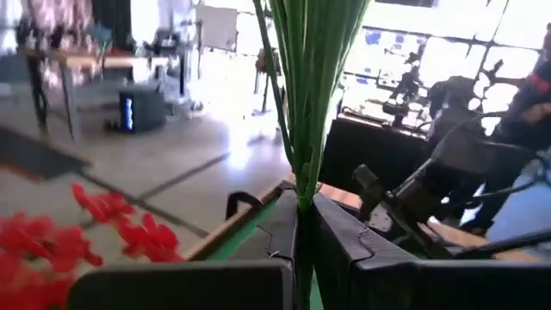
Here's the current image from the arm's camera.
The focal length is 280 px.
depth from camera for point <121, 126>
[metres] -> 3.16 meters
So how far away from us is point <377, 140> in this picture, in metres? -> 1.80 meters
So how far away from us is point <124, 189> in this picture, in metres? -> 2.20 meters
